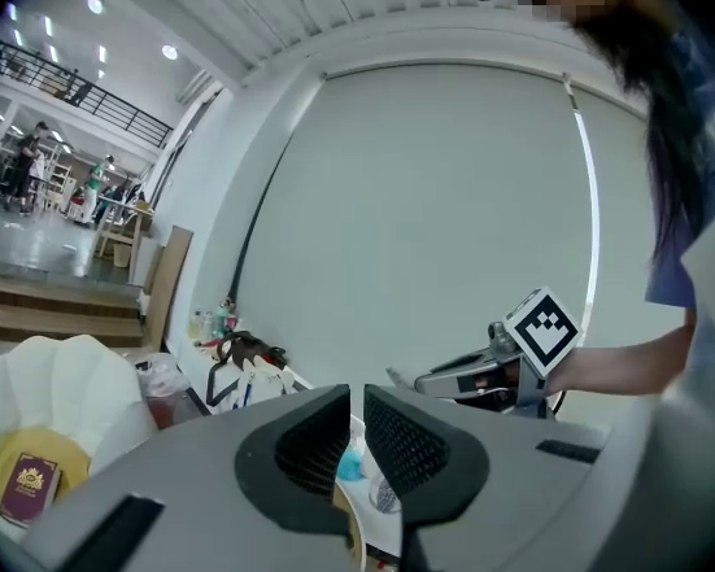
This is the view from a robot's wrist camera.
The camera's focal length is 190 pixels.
**Who's farther from the camera here, pixel column 225, row 209 or pixel column 514, row 202?
A: pixel column 225, row 209 B: pixel column 514, row 202**
A

**Along the viewing direction, how far away is pixel column 266, row 417?
A: 26.3 cm B: 10.5 cm C: 6.7 cm D: 16.7 cm**
C

**From the camera's point of view, which is nearer: pixel column 349, row 321 or pixel column 297, row 182?
A: pixel column 349, row 321 B: pixel column 297, row 182**
A

